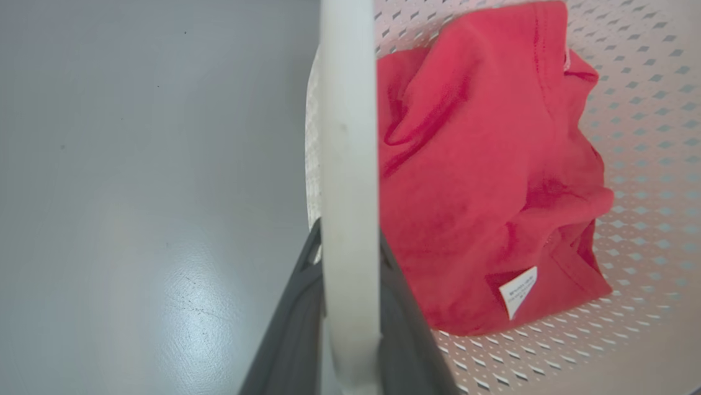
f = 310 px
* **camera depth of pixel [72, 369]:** 16.0 centimetres
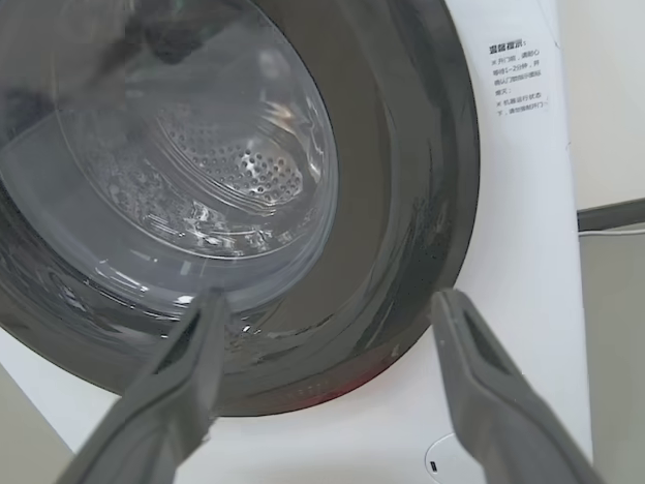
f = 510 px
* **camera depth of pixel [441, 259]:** 34.8 centimetres
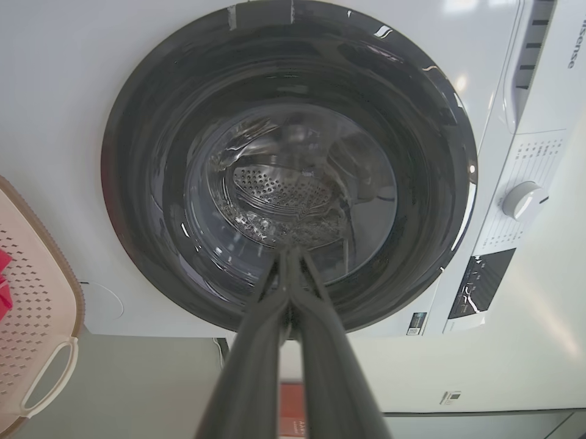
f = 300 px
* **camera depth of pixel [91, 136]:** 37.2 centimetres
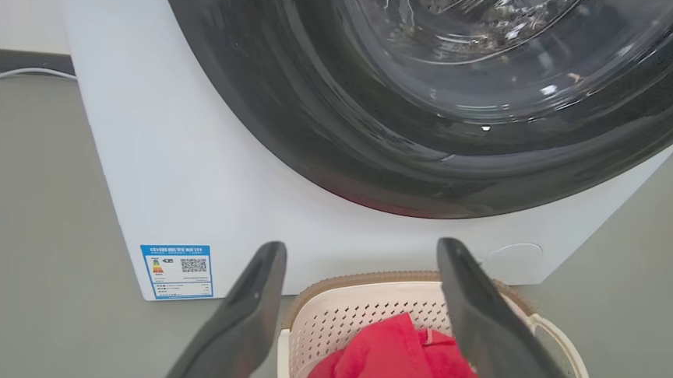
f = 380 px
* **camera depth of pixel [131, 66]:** 28.1 centimetres
